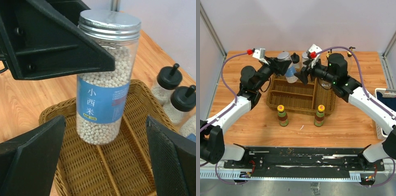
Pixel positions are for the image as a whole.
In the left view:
Q1. Right or left: which way to slide the gripper toward the wicker basket at (74, 171)?
A) right
B) left
A1. B)

Q2. Along the tool's pointing axis, how far past the tip is the jar at (104, 81)?
A) 1.6 inches
B) 0.9 inches
C) 2.9 inches
A2. A)

